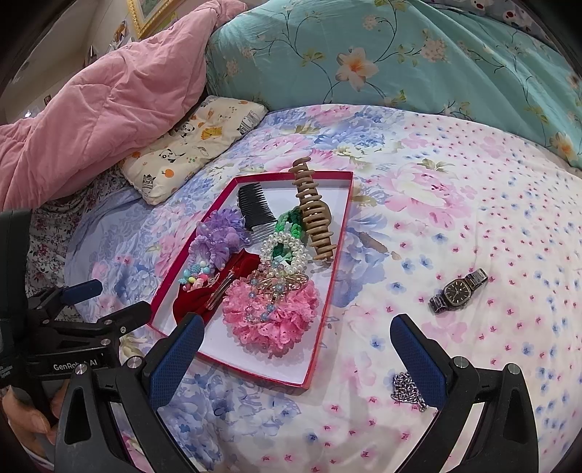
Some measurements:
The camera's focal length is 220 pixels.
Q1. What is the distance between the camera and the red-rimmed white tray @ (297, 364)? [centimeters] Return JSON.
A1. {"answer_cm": 18.5}

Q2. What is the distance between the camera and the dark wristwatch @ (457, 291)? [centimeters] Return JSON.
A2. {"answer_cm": 18.7}

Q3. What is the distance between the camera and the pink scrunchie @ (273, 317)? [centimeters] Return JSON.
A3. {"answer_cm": 18.5}

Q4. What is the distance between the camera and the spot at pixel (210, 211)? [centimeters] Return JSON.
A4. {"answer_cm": 33.3}

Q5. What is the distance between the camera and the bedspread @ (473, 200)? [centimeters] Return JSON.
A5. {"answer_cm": 25.6}

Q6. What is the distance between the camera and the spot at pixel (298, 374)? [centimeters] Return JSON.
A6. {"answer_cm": 17.8}

